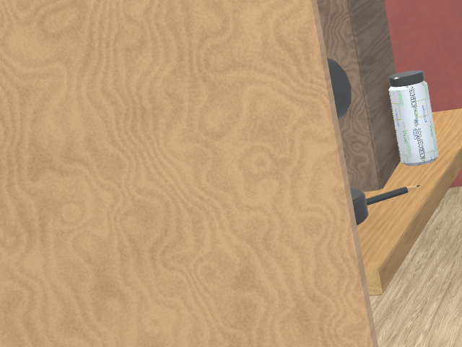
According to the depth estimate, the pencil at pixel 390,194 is 1.7 metres from the camera.
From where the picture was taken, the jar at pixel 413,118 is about 1.9 metres away.
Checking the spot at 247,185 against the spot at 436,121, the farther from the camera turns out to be the spot at 436,121.
